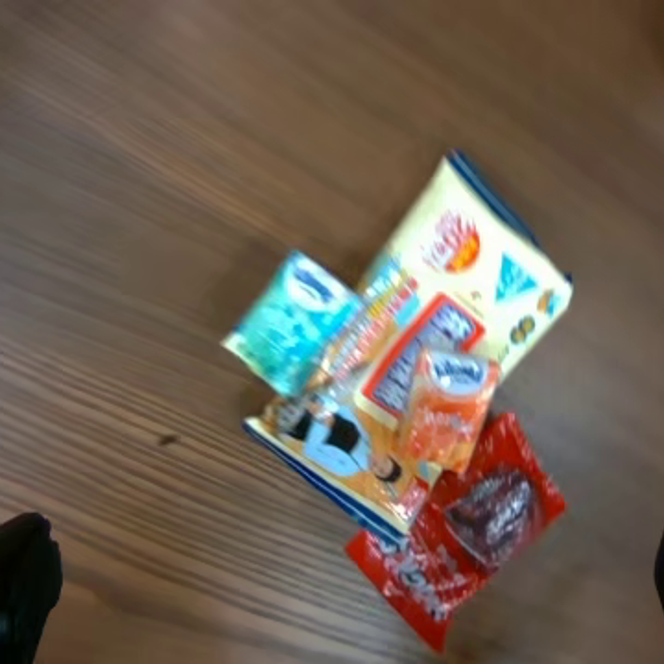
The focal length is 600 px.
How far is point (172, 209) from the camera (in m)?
0.35
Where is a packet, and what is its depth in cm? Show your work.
Position in the image: (454, 384)
Edges: (427, 462), (463, 354)
Apparent size = sqrt((463 - 427)^2 + (462 - 354)^2) = 114 px
Actual size: about 7.2 cm
Depth = focal length * actual size / apparent size = 600 * 7.2 / 114 = 37.9 cm
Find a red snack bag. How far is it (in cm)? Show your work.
Position in the image: (491, 506)
Edges: (389, 601), (541, 471)
Apparent size = sqrt((541 - 389)^2 + (601 - 471)^2) = 200 px
Actual size: about 14.8 cm
Depth = focal length * actual size / apparent size = 600 * 14.8 / 200 = 44.4 cm
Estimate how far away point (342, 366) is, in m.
0.37
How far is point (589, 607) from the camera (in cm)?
52.9
